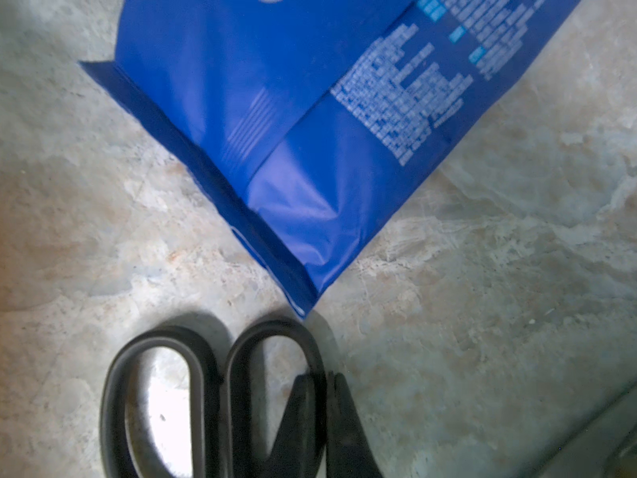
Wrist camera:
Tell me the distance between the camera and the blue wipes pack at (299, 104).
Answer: About 3.0 inches
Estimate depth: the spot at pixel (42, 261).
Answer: About 3.4 inches
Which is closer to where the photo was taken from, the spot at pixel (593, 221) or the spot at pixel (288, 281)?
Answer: The spot at pixel (288, 281)
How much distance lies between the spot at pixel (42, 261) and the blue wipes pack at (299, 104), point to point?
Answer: About 3.8 inches
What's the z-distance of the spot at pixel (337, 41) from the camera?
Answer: About 3.0 inches
